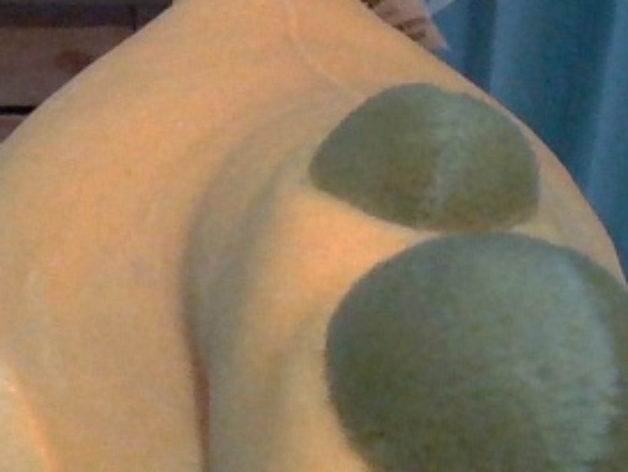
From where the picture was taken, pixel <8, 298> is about 0.12 m away.
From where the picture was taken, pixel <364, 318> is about 0.07 m away.
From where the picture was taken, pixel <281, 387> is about 0.07 m away.
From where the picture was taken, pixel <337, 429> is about 0.07 m away.
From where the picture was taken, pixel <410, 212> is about 0.07 m away.
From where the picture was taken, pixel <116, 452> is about 0.11 m away.
